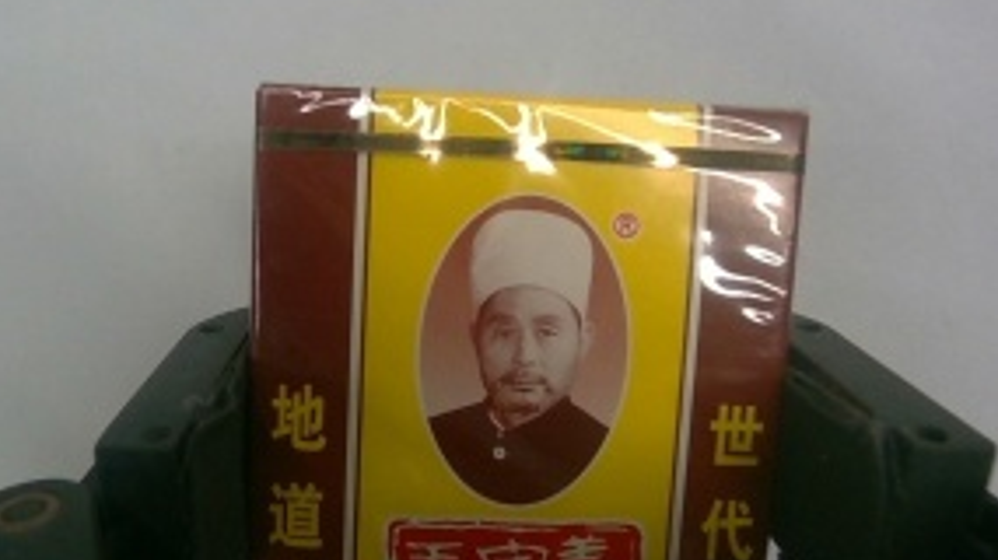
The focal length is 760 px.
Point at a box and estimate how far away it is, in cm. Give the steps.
Pixel: (523, 250)
Endpoints: (255, 407), (777, 424)
Size in pixels = sqrt((777 - 255)**2 + (424 - 407)**2) = 522 px
Real size ~ 5.5 cm
Distance = focal length * real size / size in pixels = 760 * 5.5 / 522 = 8.0 cm
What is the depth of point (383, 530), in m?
0.08
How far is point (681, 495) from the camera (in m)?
0.08
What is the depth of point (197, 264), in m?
0.13
